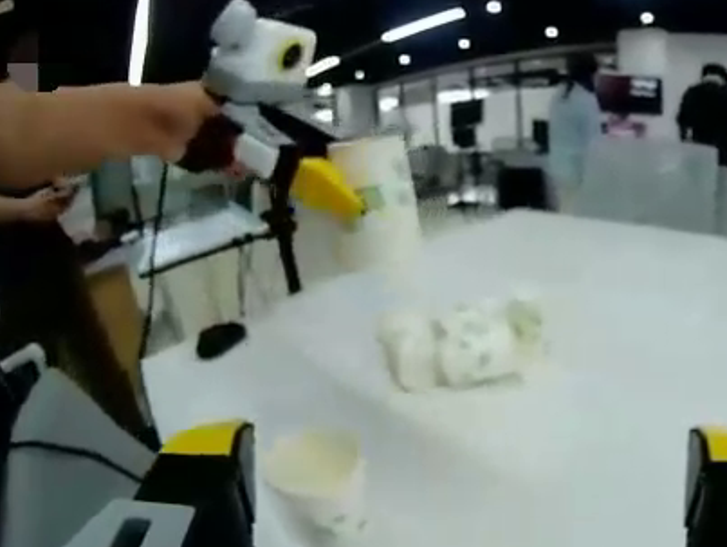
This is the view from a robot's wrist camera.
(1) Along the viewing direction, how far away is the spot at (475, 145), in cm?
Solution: about 473.0 cm
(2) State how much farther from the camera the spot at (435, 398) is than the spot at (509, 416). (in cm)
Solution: about 5.7 cm
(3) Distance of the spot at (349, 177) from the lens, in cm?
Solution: about 23.4 cm
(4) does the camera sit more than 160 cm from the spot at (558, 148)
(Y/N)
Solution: Y
